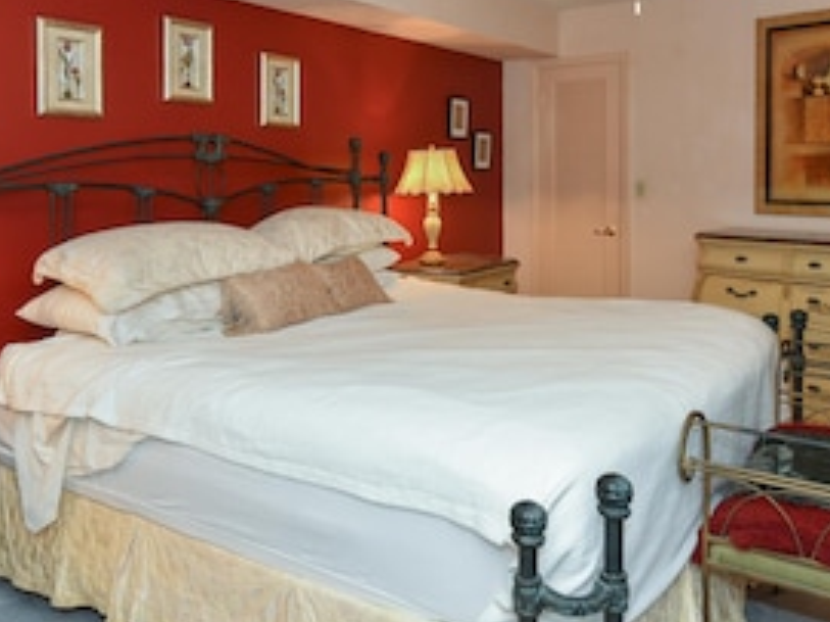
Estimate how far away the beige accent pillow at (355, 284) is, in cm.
345.1
